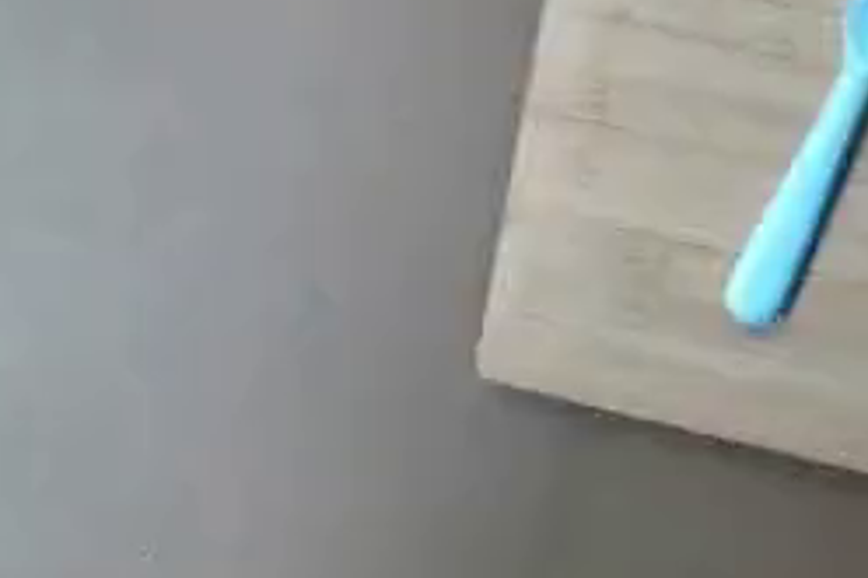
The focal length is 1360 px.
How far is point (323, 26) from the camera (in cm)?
53.6
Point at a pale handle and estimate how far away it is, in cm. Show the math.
Pixel: (782, 239)
Opposite edges: (744, 324), (856, 75)
Size in pixels = sqrt((856 - 744)^2 + (324 - 75)^2) = 273 px
Physical size: about 10.3 cm
Distance = focal length * physical size / size in pixels = 1360 * 10.3 / 273 = 51.3 cm
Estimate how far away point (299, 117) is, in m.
0.55
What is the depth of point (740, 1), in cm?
50.7
